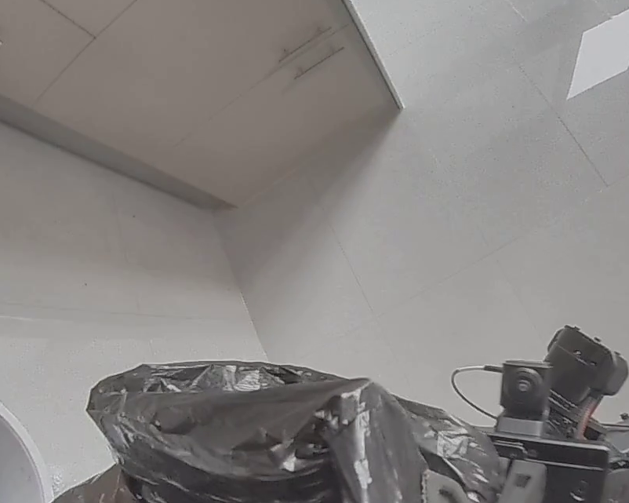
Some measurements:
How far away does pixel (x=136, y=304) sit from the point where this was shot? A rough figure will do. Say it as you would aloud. Nine hundred eighty-three millimetres.
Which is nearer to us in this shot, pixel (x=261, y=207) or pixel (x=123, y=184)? Pixel (x=123, y=184).
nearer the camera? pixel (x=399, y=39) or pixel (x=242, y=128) Pixel (x=242, y=128).
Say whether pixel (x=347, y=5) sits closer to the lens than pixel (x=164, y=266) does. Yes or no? Yes.
